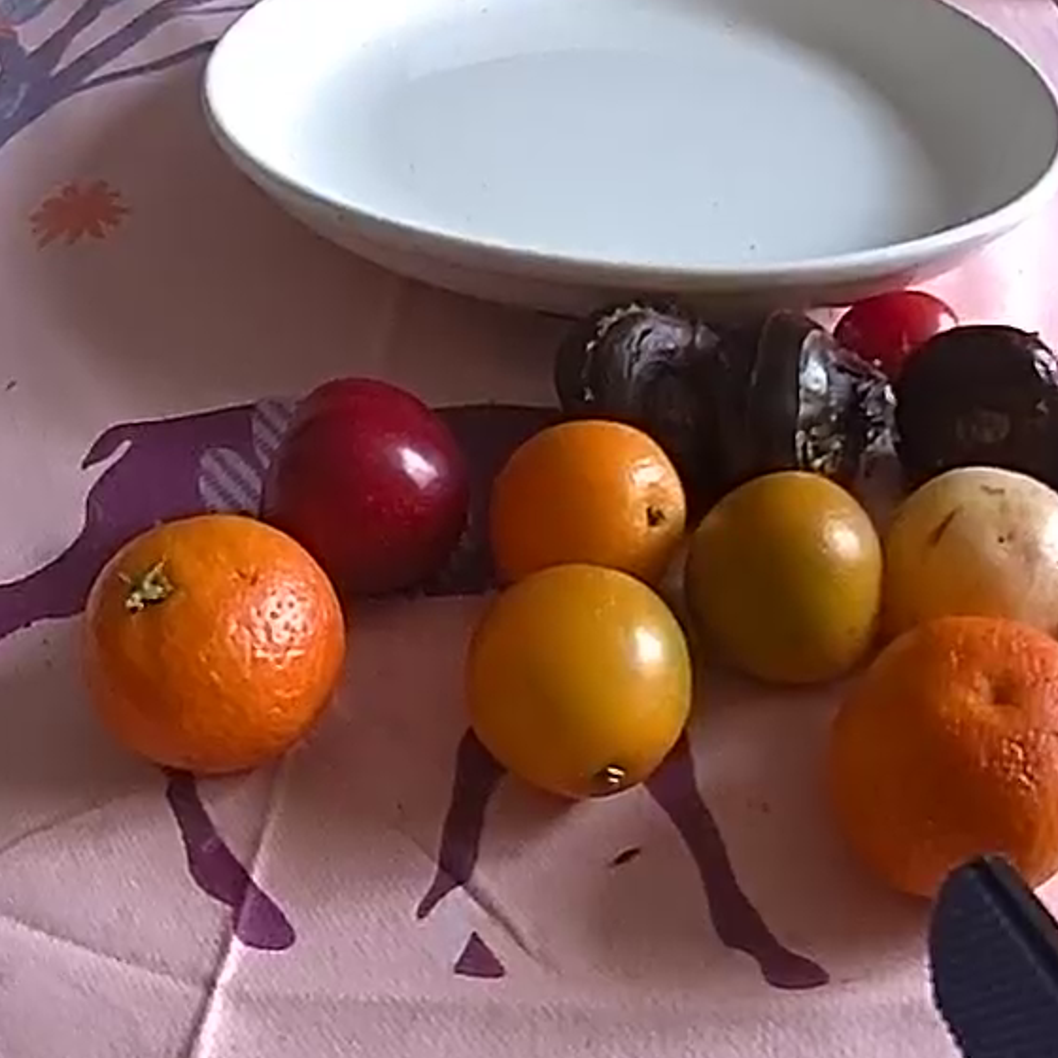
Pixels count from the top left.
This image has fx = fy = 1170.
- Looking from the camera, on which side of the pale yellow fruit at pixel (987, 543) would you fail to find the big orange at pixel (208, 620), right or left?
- right
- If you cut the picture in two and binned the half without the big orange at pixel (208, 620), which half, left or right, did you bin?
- right
